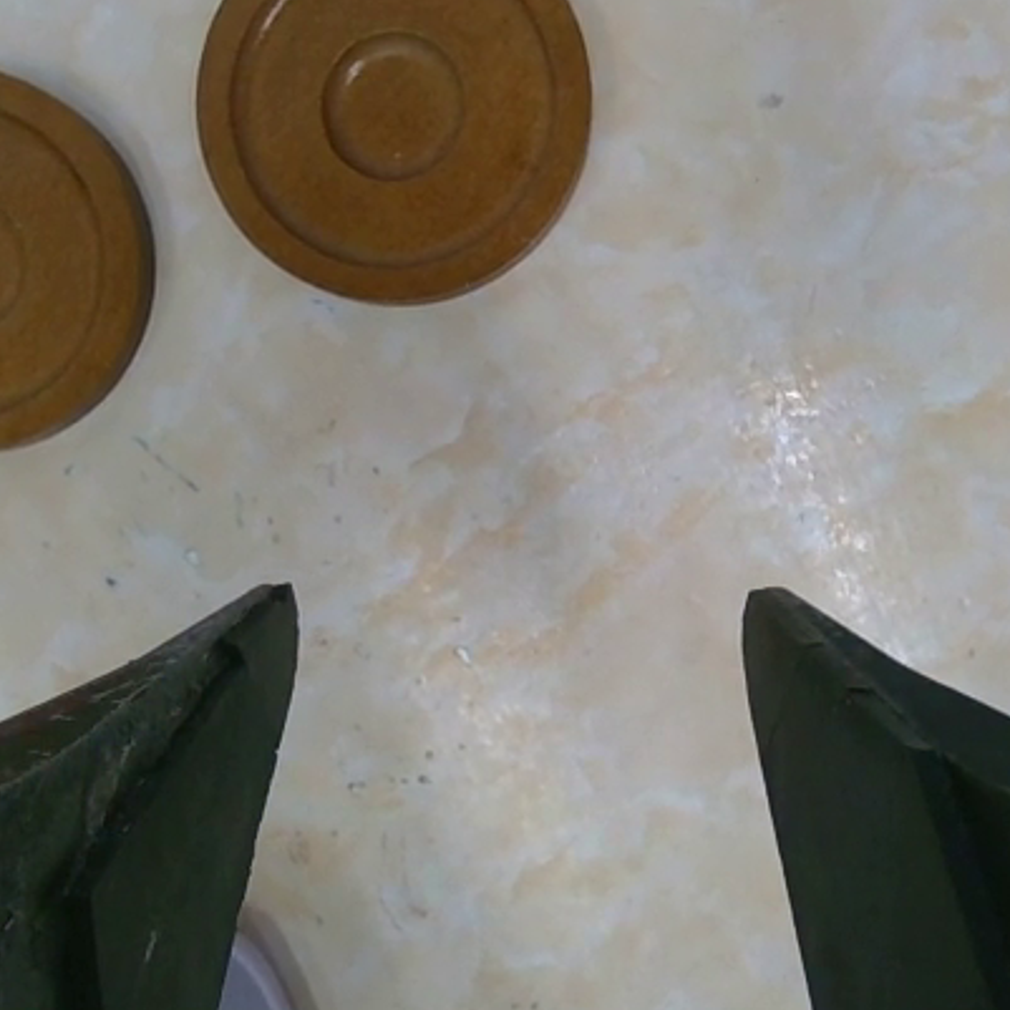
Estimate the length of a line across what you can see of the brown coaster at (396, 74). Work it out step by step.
True span ≈ 10.7 cm
Opposite edges: (200, 100), (590, 100)
Span in the image = 590 − 200 = 390 px
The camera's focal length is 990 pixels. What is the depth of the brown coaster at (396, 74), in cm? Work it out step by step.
Depth = focal length × true span ÷ span in the image = 990 × 10.7 ÷ 390 = 27.2 cm
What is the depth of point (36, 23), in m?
0.282
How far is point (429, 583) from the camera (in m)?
0.286
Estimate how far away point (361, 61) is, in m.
0.272
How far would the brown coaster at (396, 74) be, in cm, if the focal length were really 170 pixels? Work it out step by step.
Depth = focal length × true span ÷ span in the image = 170 × 10.7 ÷ 390 = 4.7 cm
